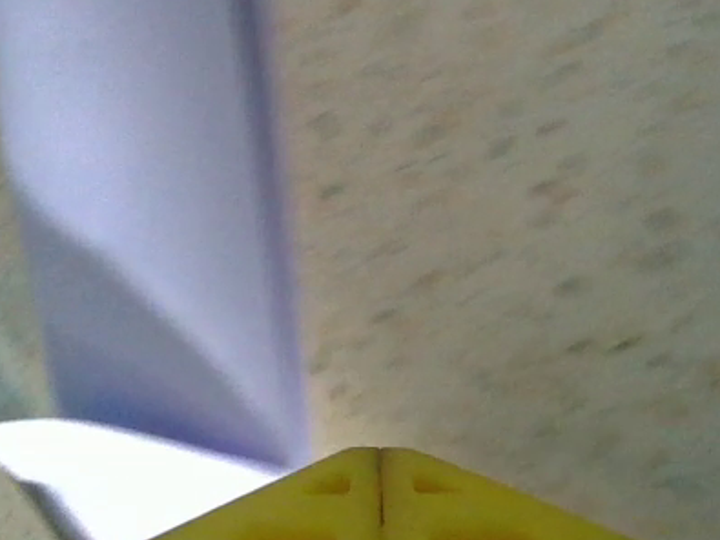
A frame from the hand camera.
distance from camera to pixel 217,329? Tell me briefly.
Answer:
That's 14.6 centimeters.
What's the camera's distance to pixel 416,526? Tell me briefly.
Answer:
The depth is 7.2 centimeters.
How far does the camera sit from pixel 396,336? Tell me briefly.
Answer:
Roughly 11.5 centimeters from the viewpoint.
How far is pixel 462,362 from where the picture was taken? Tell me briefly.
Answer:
10.8 centimeters.
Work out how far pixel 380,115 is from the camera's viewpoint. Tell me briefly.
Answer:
I'd say 10.7 centimeters.
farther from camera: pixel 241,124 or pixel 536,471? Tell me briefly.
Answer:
Farther: pixel 241,124
